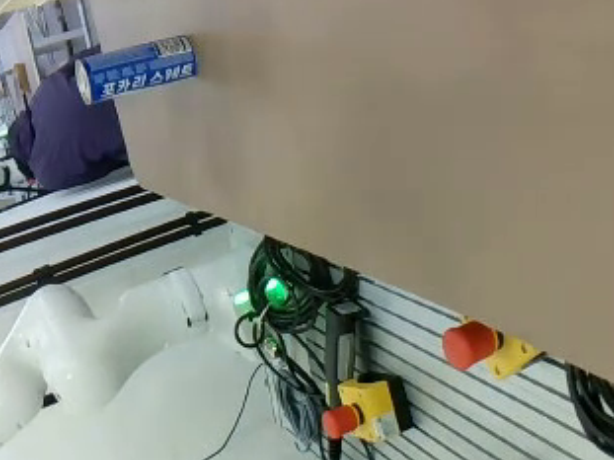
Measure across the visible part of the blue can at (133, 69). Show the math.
Actual size ≈ 13.8 cm
Edge pixels: (77, 83), (194, 54)
Size in the image = √((194 − 77)² + (83 − 54)²) = 121 px
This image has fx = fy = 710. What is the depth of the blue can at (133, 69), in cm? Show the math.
Depth = focal length × actual size / size in the image = 710 × 13.8 / 121 = 81.0 cm
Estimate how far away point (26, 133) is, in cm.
226.2
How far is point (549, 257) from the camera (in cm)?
39.6
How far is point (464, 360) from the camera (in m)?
0.579
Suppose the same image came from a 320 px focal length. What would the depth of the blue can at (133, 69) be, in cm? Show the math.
Depth = focal length × actual size / size in the image = 320 × 13.8 / 121 = 36.5 cm
